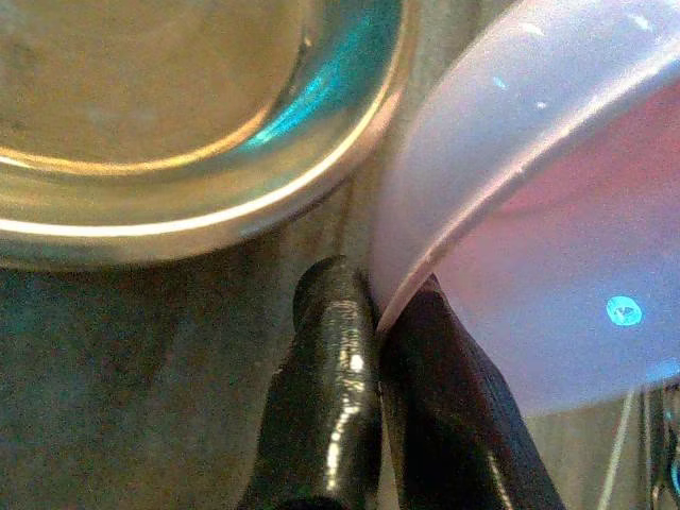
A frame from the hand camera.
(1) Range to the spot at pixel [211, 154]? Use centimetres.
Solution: roughly 10.7 cm
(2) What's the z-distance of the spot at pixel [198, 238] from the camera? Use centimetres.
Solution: roughly 7.8 cm
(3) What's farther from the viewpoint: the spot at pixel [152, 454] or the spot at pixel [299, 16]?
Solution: the spot at pixel [299, 16]
